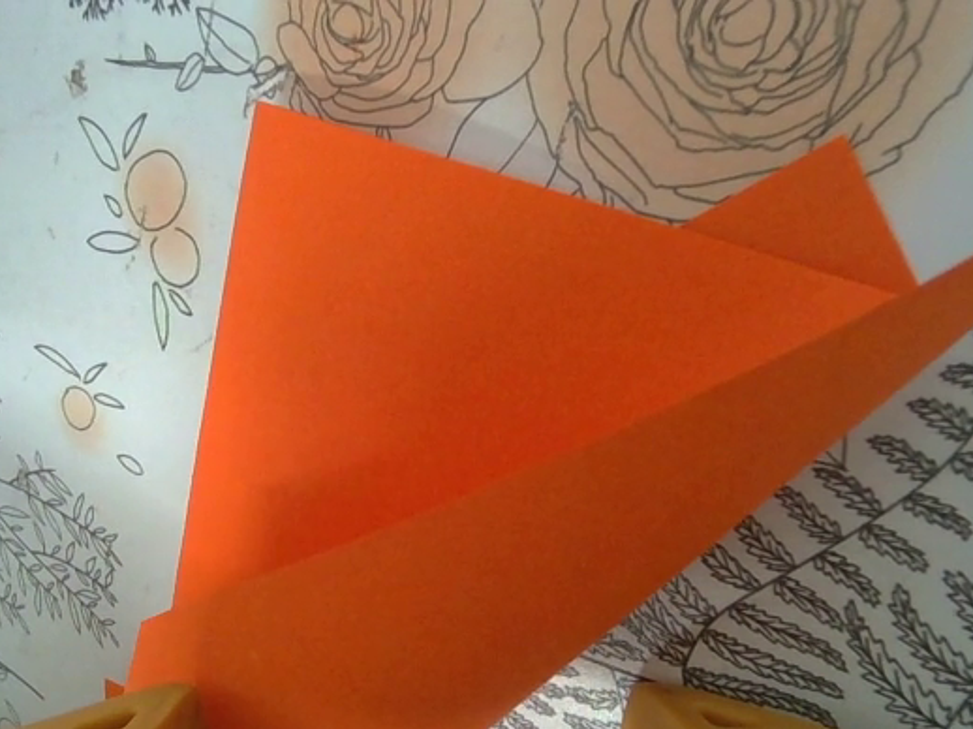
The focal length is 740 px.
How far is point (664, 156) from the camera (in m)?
0.077
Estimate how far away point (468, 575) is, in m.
0.085
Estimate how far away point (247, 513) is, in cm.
11.2
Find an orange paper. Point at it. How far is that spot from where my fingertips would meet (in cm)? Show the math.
Where the fingertips would meet: pixel (417, 719), depth ≈ 9.4 cm
Orange paper: pixel (500, 395), depth ≈ 8.8 cm
Forward = object depth - fingertip depth = 8.8 - 9.4 = -0.6 cm
Right of the fingertips ≈ 1.0 cm
Down from the fingertips ≈ -4.1 cm
Total distance = √(forward² + right² + down²) = √((-0.6)² + 1.0² + (-4.1)²) = 4.3 cm
